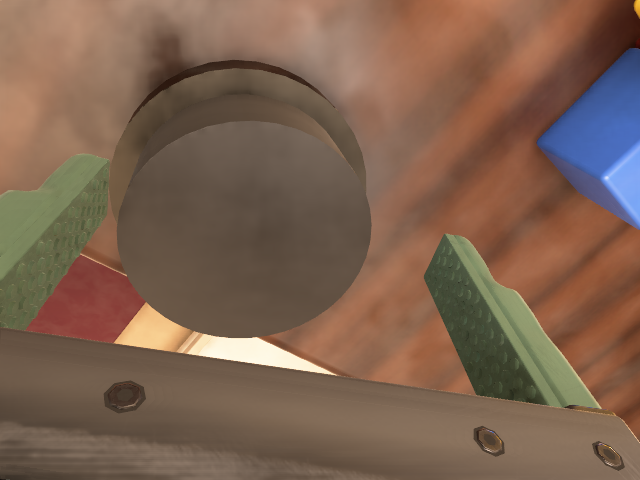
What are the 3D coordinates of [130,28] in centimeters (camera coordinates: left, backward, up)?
(7.2, -17.1, 8.0)

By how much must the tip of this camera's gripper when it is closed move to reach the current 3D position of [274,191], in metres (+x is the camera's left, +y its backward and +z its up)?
(0.003, -0.005, 0.011)

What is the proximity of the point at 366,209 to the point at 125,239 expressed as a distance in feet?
0.282

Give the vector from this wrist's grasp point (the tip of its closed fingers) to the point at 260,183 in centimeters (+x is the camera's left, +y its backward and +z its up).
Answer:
(0.8, -0.2, 1.4)

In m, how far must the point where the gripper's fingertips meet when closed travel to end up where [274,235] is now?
0.015

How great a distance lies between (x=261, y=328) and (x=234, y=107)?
8.9 cm

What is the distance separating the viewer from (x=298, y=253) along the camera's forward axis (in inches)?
6.79

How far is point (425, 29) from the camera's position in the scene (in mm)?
193

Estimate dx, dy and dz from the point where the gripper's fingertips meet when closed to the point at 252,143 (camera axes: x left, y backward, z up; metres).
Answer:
(0.009, 0.005, 0.026)

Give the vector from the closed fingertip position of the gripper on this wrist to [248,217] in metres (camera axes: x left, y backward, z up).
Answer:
(0.013, -0.008, 0.003)

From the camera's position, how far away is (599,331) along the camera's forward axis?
325 mm

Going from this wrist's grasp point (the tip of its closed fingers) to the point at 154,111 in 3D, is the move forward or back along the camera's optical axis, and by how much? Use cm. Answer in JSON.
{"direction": "forward", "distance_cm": 1.9}

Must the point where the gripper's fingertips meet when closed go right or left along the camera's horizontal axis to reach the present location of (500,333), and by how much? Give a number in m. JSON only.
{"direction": "right", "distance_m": 0.059}

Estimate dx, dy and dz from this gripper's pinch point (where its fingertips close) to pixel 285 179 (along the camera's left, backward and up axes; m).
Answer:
(-0.001, -0.003, 0.015)

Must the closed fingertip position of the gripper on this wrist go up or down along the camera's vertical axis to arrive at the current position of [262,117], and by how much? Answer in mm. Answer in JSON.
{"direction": "up", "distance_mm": 35}

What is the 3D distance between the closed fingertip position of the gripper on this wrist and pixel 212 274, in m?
0.038

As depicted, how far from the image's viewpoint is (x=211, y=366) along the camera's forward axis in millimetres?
63

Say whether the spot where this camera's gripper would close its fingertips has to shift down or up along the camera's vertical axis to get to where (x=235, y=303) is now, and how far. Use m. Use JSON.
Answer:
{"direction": "down", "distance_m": 0.031}

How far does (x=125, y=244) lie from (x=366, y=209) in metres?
0.087

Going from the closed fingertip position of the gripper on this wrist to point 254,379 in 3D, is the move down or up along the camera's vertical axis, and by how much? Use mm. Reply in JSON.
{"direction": "down", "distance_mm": 25}
